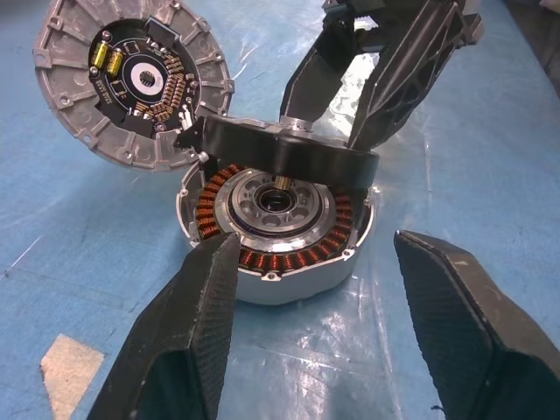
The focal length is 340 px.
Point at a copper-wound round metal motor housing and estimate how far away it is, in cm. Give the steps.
Pixel: (302, 232)
Opposite edges: (253, 302), (279, 190)
Apparent size = sqrt((279 - 253)**2 + (302 - 190)**2) = 115 px
Actual size ~ 5.2 cm
Distance = focal length * actual size / apparent size = 340 * 5.2 / 115 = 15.4 cm
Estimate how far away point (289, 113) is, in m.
0.18
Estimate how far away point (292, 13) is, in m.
0.40
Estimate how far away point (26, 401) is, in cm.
12.8
